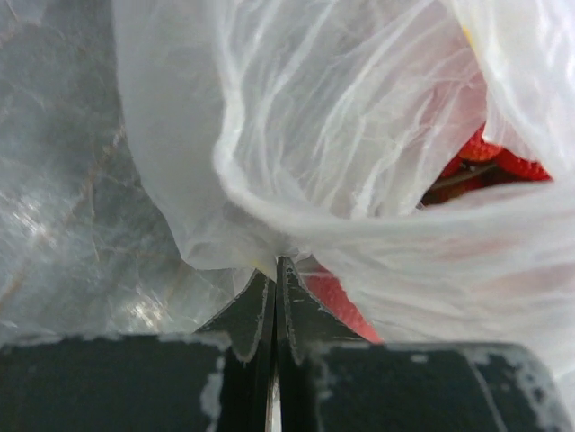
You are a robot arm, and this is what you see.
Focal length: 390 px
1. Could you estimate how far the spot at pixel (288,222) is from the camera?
Somewhere near 155 millimeters.
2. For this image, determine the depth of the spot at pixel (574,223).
Roughly 179 millimeters from the viewpoint.
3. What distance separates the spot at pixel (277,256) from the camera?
Looks like 156 millimeters.
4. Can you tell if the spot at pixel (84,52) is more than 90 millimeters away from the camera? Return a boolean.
true
